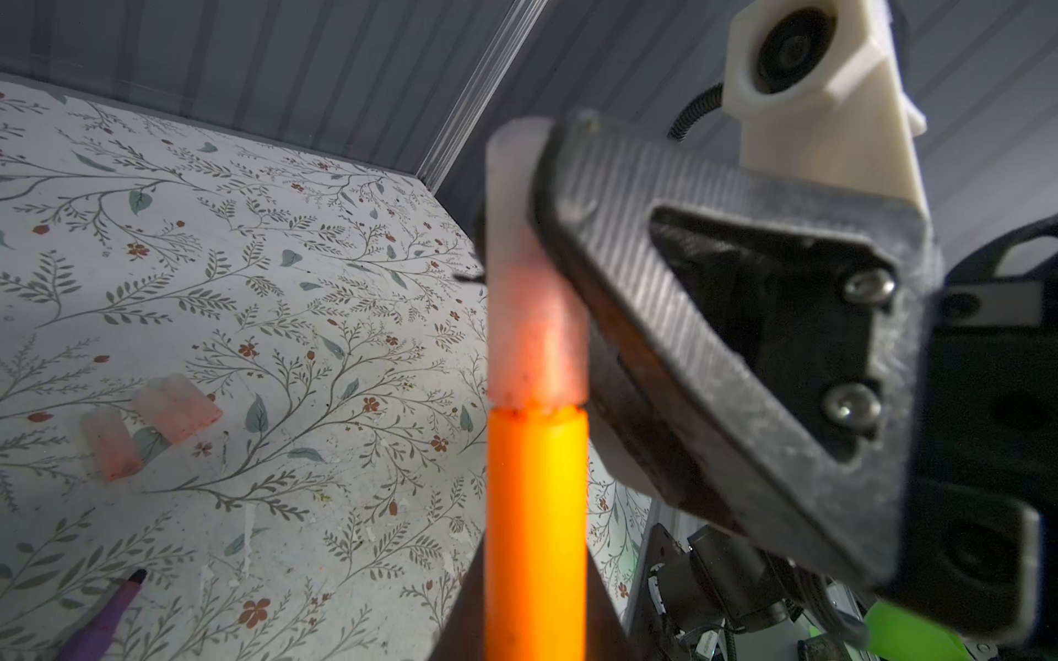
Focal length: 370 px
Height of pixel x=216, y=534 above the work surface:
0.00 m
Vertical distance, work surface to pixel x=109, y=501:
0.00 m
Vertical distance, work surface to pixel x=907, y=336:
0.30 m
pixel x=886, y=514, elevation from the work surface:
0.28 m
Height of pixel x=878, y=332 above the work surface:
0.30 m
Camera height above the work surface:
0.29 m
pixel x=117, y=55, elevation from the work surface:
0.03 m
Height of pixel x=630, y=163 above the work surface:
0.29 m
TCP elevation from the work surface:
0.21 m
